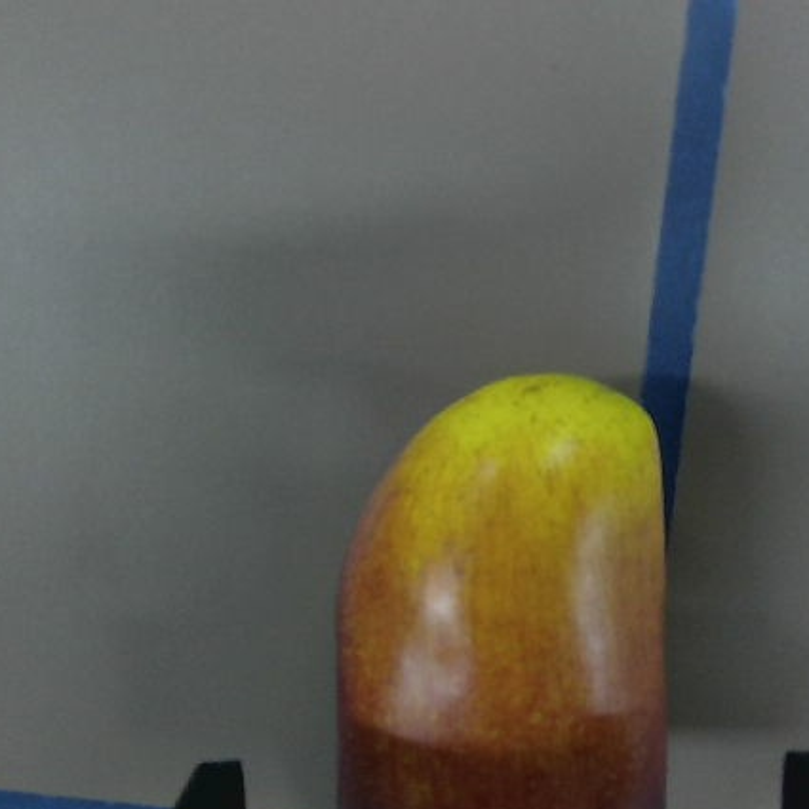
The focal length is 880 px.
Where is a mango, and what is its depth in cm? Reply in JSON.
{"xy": [503, 680], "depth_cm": 14.0}
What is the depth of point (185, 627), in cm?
20.2
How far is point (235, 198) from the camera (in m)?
0.18
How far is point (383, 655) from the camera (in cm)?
14.6
